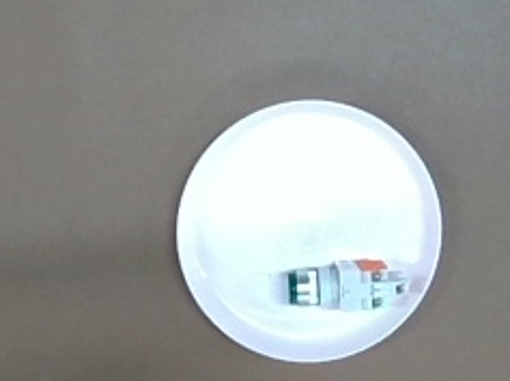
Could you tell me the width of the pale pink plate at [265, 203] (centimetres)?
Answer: 18.5 cm.
